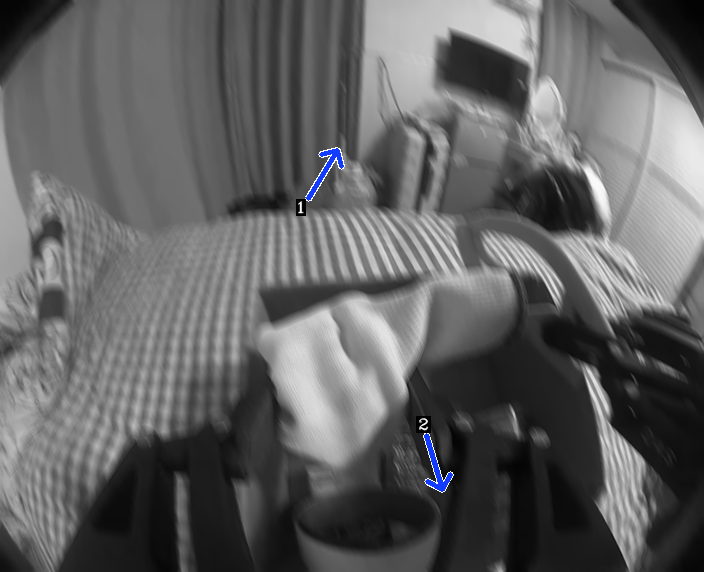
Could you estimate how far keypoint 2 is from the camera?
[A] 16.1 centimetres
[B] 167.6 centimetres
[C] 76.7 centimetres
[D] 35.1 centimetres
[A] 16.1 centimetres
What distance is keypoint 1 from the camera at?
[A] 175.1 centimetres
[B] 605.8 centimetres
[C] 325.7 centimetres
[A] 175.1 centimetres
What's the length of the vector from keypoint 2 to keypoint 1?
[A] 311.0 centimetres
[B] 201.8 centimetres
[B] 201.8 centimetres
